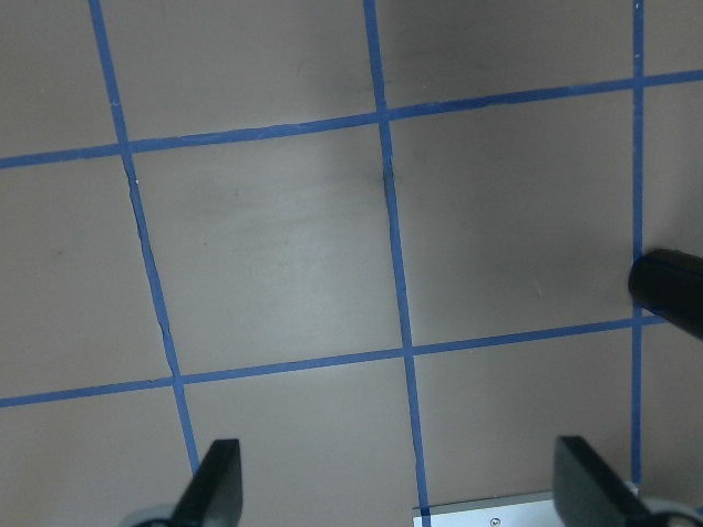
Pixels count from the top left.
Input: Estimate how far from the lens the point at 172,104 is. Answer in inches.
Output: In this image, the depth of the point at 172,104 is roughly 18.6 inches.
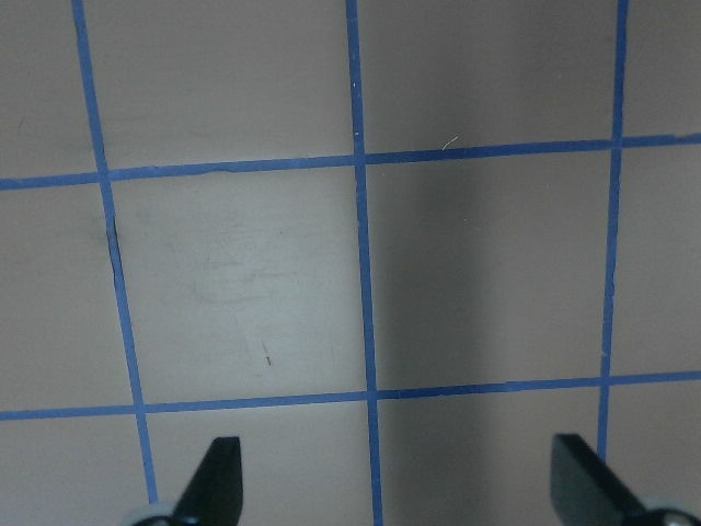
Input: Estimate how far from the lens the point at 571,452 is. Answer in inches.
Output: In this image, the depth of the point at 571,452 is roughly 5.2 inches.
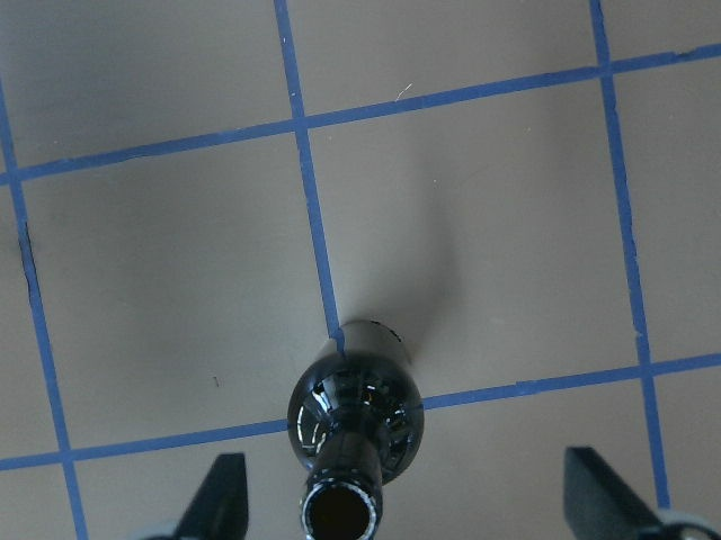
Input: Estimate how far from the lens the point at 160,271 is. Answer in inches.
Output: In this image, the depth of the point at 160,271 is roughly 16.8 inches.
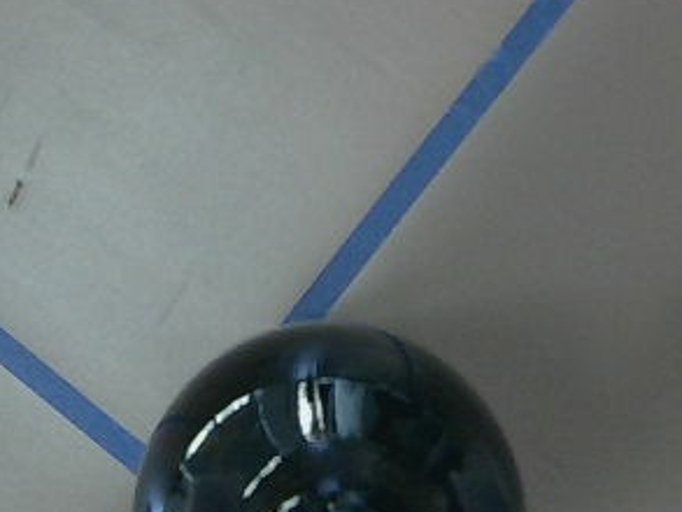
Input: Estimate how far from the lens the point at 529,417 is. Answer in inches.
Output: In this image, the depth of the point at 529,417 is roughly 14.1 inches.
